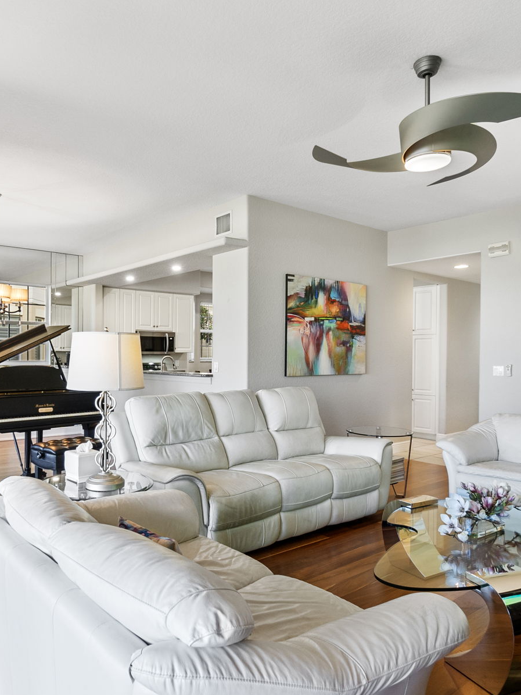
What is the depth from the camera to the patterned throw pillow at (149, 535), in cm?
185.3
